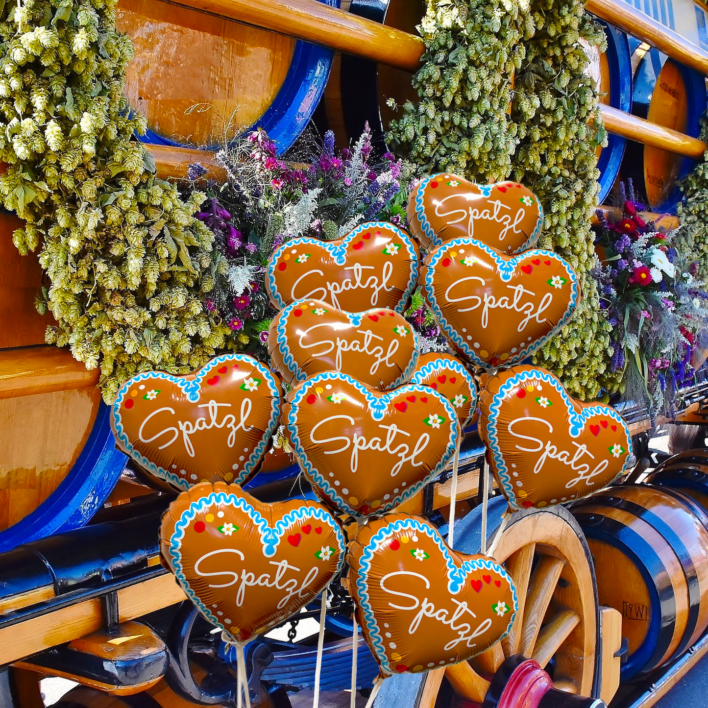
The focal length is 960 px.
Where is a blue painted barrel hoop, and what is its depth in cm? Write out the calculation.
Position in the image: (616, 101)
Edges: (601, 202), (619, 30)
Span in pixels = sqrt((619 - 601)^2 + (202 - 30)^2) = 173 px
Real span ≈ 71.3 cm
Depth = focal length * real span / span in pixels = 960 * 71.3 / 173 = 395.7 cm
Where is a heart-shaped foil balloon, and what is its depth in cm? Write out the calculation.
Position in the image: (249, 556)
Edges: (160, 540), (338, 570)
Span in pixels = sqrt((338 - 160)^2 + (570 - 540)^2) = 181 px
Real span ≈ 36.3 cm
Depth = focal length * real span / span in pixels = 960 * 36.3 / 181 = 192.5 cm
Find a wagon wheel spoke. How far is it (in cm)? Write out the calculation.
Position in the image: (523, 585)
Edges: (511, 655), (524, 546)
Span in pixels = sqrt((524 - 511)^2 + (655 - 546)^2) = 110 px
Real span ≈ 34.5 cm
Depth = focal length * real span / span in pixels = 960 * 34.5 / 110 = 301.1 cm
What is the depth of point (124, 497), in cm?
263.2
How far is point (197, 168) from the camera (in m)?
2.516
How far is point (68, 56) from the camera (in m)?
2.186
